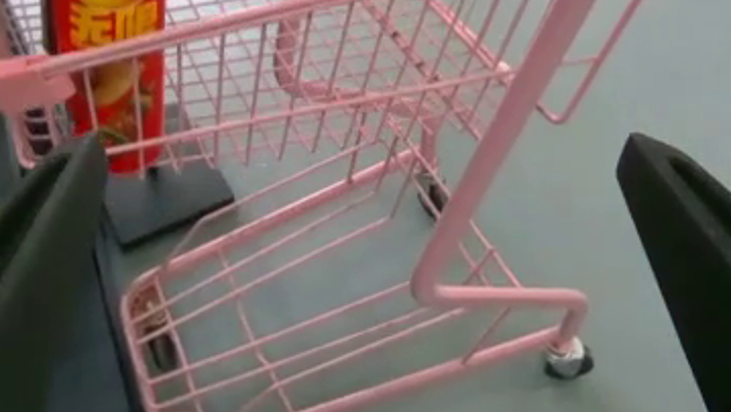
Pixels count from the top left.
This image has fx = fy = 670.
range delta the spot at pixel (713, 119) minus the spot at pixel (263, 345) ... 43.1 cm.
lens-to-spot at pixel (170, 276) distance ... 103.4 cm.
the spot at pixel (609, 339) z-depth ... 112.8 cm.
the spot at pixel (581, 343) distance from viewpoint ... 106.0 cm.
